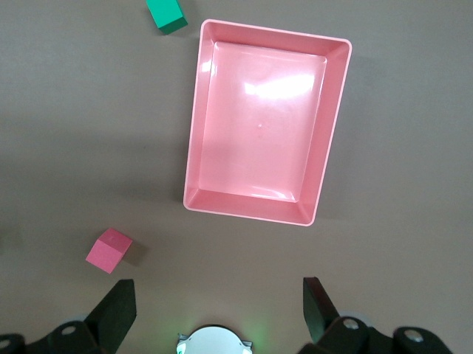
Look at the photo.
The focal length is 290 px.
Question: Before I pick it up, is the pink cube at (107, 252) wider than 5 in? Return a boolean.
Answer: false

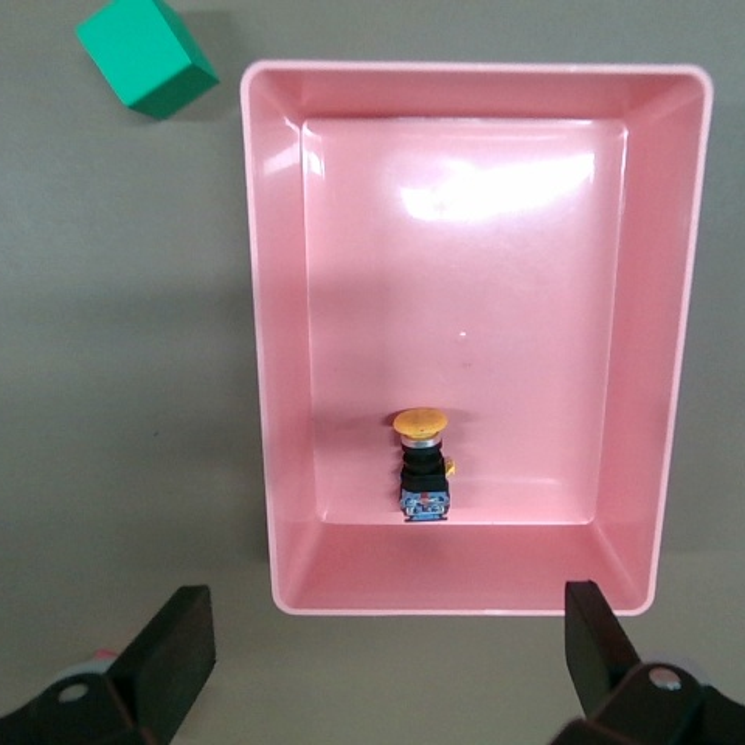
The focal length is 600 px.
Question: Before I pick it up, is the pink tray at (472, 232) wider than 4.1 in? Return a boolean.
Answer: true

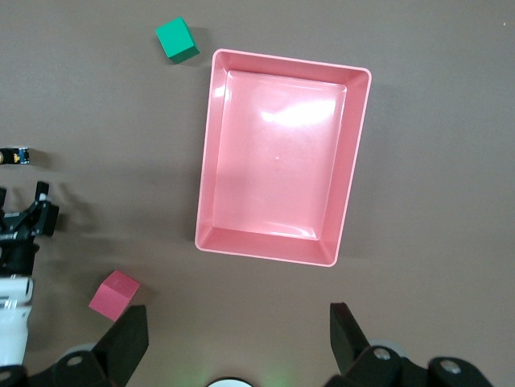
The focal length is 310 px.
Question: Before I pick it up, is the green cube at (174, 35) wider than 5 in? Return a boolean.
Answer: false

